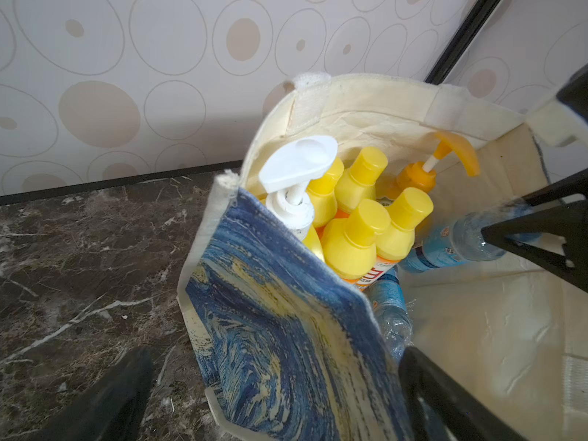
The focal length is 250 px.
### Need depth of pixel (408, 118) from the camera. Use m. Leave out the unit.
0.249

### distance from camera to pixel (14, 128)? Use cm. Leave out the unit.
31.3

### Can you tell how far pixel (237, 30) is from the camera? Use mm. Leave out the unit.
376

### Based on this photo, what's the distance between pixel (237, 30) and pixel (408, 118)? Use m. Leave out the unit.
0.300

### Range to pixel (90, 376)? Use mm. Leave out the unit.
264

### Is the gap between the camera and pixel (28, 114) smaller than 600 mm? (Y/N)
Y.

